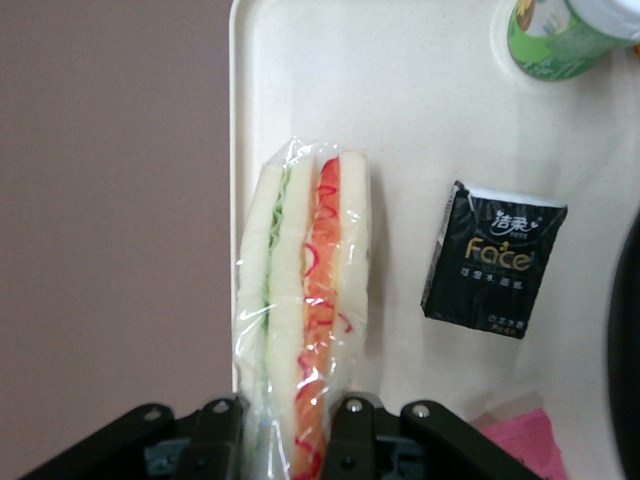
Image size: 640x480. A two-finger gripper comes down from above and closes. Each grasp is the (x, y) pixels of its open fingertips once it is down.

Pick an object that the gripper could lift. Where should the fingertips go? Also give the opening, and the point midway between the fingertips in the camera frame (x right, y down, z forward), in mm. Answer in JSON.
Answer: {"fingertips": [[414, 238], [548, 269]], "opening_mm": 74, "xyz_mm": [86, 8, 211]}

